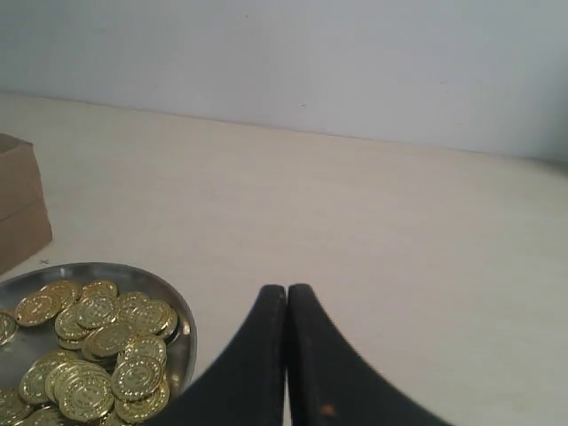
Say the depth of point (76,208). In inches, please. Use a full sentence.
From where the picture was taken, point (76,208) is about 19.3 in away.
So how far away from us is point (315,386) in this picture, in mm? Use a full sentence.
The camera is separated from point (315,386) by 71 mm.
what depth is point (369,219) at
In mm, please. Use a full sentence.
Measured from the camera, point (369,219) is 497 mm away.
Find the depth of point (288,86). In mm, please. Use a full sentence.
In this image, the depth of point (288,86) is roughly 670 mm.
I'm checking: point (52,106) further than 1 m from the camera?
No
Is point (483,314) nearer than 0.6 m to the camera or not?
Yes
